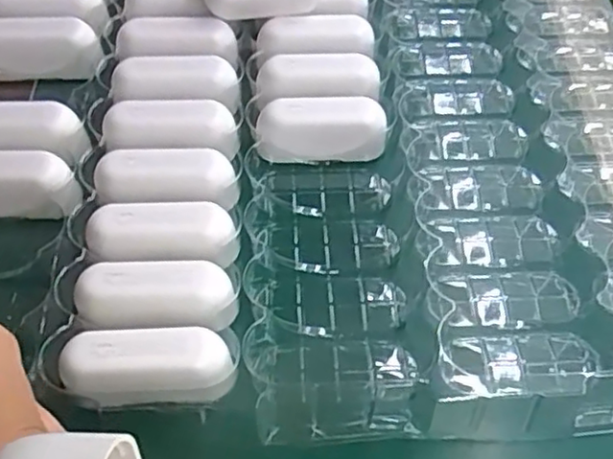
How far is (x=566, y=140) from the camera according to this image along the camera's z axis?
340mm

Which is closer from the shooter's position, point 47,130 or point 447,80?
point 47,130

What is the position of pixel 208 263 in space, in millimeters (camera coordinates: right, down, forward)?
(-40, 14, 268)

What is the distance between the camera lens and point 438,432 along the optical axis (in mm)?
256

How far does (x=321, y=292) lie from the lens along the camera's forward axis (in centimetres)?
29.0

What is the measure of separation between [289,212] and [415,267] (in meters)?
0.06

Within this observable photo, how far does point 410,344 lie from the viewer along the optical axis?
0.28 meters

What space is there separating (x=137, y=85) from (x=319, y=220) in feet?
0.37

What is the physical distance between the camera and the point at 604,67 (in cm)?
37.5

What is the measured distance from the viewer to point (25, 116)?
1.026ft

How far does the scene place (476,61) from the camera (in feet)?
1.23

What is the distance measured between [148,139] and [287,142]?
0.07 meters

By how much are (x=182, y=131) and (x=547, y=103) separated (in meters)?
0.20

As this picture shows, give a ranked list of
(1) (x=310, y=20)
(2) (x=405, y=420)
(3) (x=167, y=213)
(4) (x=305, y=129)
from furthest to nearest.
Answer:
(1) (x=310, y=20) > (4) (x=305, y=129) > (3) (x=167, y=213) > (2) (x=405, y=420)

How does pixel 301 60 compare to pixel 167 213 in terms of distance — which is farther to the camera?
pixel 301 60

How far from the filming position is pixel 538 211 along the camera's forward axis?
12.50 inches

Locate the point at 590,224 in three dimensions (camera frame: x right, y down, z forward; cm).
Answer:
(13.5, -0.2, 31.2)

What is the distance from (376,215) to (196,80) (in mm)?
112

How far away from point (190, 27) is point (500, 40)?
0.595 feet

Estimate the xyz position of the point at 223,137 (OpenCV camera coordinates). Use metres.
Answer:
(-0.040, -0.044, 0.315)

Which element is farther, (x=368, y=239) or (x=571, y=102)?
(x=571, y=102)

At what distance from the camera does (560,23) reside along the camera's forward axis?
0.40 meters

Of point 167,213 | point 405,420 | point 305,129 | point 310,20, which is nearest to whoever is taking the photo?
point 405,420
